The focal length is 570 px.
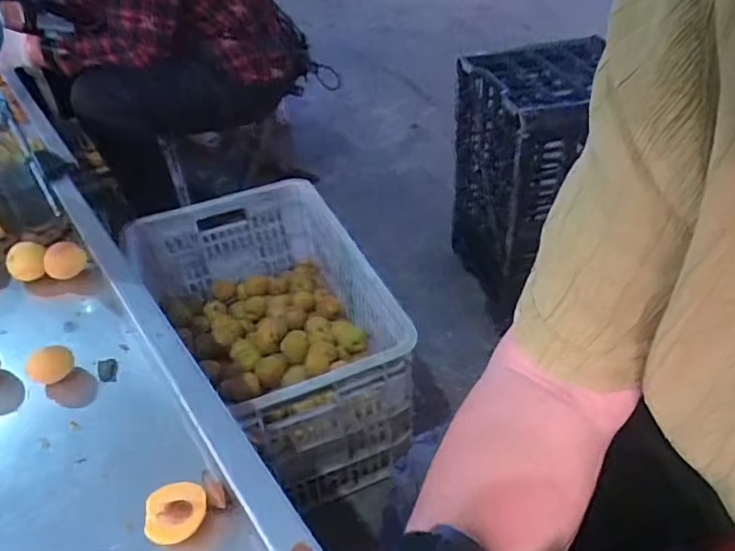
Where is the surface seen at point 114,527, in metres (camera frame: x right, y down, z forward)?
(-0.199, 0.198, 0.445)

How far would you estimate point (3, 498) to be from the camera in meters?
0.478

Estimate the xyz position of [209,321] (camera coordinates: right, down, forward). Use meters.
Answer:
(-0.315, 0.092, 1.127)

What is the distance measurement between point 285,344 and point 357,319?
13.3 cm

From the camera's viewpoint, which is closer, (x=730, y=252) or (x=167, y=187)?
(x=730, y=252)

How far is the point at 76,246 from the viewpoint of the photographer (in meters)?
0.708

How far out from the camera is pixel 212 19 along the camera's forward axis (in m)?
1.186

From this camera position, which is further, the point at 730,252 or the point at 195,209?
the point at 195,209

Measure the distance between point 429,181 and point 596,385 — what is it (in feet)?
4.701

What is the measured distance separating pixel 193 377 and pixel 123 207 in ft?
3.432

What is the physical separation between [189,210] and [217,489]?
29.46 inches

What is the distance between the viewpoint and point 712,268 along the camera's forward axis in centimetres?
21.8

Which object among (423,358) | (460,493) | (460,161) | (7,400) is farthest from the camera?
(460,161)

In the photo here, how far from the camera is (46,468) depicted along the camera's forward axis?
1.614ft

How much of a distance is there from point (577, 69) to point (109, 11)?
1017mm

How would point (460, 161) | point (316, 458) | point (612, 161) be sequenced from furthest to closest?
point (460, 161)
point (316, 458)
point (612, 161)

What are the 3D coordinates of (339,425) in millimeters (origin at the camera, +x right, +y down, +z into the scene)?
(-39, 213, 802)

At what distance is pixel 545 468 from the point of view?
0.283m

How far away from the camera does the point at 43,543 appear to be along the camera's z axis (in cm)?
44.3

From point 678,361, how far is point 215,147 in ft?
4.632

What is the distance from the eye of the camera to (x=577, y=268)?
0.280 metres

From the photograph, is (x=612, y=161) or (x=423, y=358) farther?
(x=423, y=358)

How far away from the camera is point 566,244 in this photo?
28.6 centimetres
